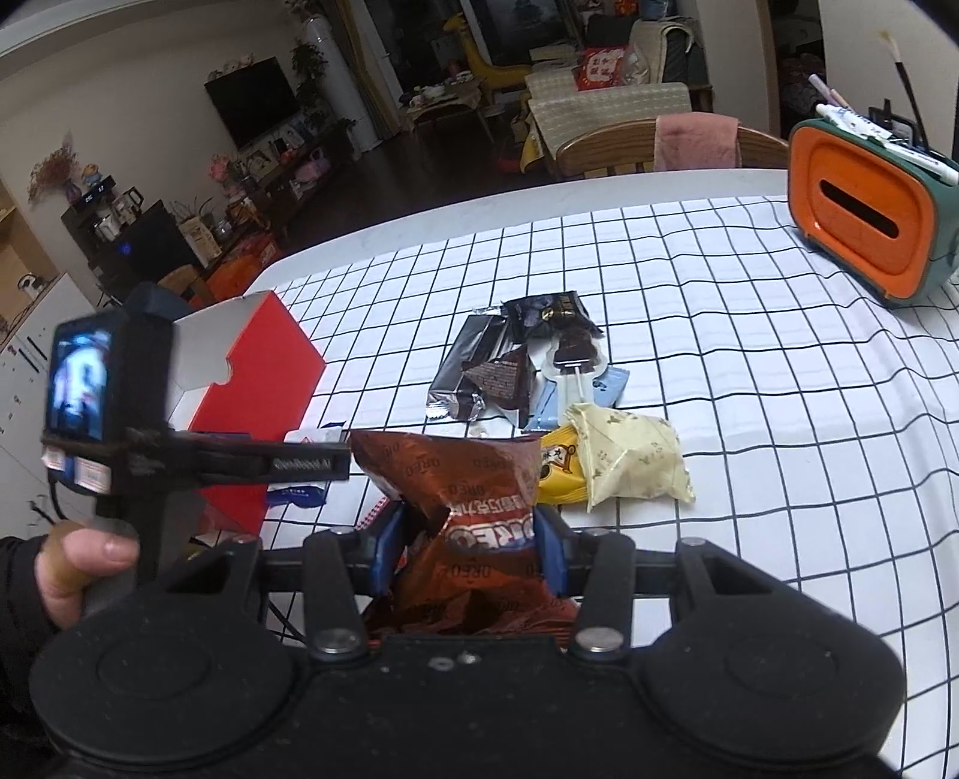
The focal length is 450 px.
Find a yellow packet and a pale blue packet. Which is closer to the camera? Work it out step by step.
Yellow packet: at (561, 477), depth ≈ 26.7 cm
Pale blue packet: at (607, 388), depth ≈ 32.1 cm
Depths: 26.7 < 32.1
Answer: yellow packet
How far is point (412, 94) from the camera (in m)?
3.038
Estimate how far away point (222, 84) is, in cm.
244.7
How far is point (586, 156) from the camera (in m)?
0.670
